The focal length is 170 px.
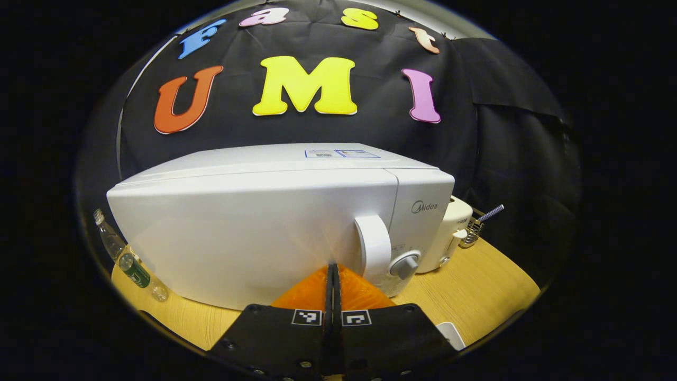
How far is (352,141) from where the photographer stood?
1.818ft

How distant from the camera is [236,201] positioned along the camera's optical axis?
93 mm

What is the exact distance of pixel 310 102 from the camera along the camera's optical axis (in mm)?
481

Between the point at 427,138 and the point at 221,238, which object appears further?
the point at 427,138

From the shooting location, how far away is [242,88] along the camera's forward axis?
0.390 m

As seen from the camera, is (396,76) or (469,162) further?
(469,162)

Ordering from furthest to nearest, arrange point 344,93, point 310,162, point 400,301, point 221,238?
point 344,93 → point 400,301 → point 310,162 → point 221,238

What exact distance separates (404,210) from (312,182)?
0.076 m

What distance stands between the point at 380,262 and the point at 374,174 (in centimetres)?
7.1

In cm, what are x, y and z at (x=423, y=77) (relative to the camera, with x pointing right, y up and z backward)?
(38.4, 58.1, -49.6)

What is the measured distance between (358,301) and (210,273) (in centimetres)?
14.1

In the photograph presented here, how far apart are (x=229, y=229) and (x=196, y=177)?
0.169ft

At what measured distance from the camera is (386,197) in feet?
0.382

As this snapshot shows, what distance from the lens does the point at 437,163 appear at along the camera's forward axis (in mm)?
630

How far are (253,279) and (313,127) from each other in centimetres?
51.1

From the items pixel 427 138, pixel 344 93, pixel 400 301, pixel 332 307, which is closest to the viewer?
pixel 332 307

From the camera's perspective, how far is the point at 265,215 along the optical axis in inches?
3.99

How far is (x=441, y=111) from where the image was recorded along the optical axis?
0.559 meters

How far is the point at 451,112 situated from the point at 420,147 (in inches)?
11.26

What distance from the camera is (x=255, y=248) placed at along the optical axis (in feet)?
0.361

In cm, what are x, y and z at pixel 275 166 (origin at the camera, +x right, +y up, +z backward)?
(-4.5, 2.3, -11.9)

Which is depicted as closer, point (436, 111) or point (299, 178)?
point (299, 178)

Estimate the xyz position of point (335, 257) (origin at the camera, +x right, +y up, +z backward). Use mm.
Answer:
(0, -60, -130)
